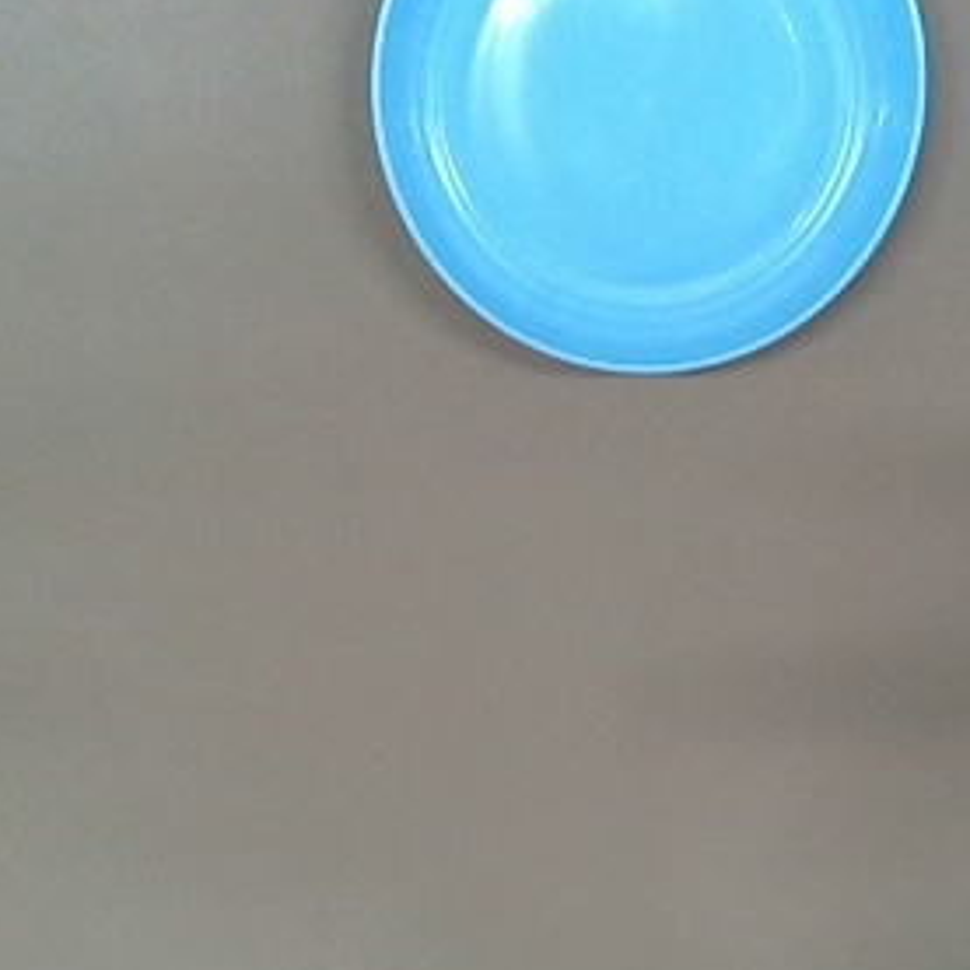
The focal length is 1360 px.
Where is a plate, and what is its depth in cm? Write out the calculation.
Position in the image: (646, 64)
Edges: (372, 82), (926, 82)
Apparent size = 926 - 372 = 554 px
Physical size: about 19.9 cm
Depth = focal length * physical size / apparent size = 1360 * 19.9 / 554 = 48.9 cm
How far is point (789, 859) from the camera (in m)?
0.61
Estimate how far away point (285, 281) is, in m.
0.53
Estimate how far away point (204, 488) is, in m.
0.56
